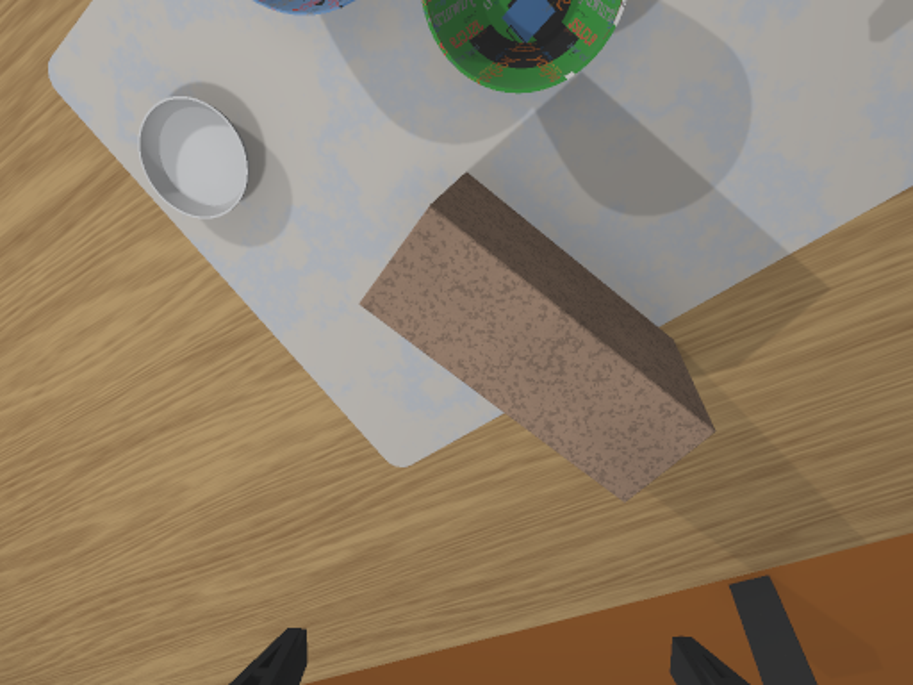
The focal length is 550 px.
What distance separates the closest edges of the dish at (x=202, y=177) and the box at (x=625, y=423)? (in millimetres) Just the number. 110
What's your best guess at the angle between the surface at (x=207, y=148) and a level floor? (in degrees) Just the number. 0
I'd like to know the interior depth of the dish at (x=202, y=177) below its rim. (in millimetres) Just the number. 12
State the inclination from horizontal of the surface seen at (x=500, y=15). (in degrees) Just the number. 1
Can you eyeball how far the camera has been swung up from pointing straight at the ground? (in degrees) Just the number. 26
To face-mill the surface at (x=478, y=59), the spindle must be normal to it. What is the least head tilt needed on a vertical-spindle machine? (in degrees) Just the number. 63
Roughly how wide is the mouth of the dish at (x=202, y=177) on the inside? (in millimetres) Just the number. 71
